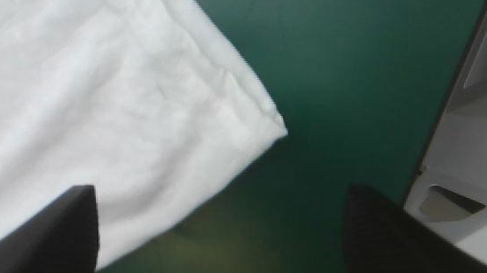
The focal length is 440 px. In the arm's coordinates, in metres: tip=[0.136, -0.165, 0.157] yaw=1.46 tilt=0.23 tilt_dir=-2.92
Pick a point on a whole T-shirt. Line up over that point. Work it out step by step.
Whole T-shirt: pixel (86, 73)
Where the gripper would land: (235, 147)
Gap right in the image ≈ -0.065 m
Gap up in the image ≈ 0.035 m
Image right, in the arm's axes = (cos(yaw), sin(yaw)) = (cos(1.46), sin(1.46)) = (0.111, 0.994)
Image up, in the arm's axes = (-sin(yaw), cos(yaw)) = (-0.994, 0.111)
Move = gap right * image right + gap up * image up = -0.065 * (0.111, 0.994) + 0.035 * (-0.994, 0.111) = (-0.042, -0.061) m
New position = tip + move = (0.136, -0.165) + (-0.042, -0.061) = (0.094, -0.226) m
Length of the move = sqrt((-0.042)^2 + (-0.061)^2) = 0.074 m
Lined up before moving (within 0.02 m)? 0.074 >= 0.02, so no
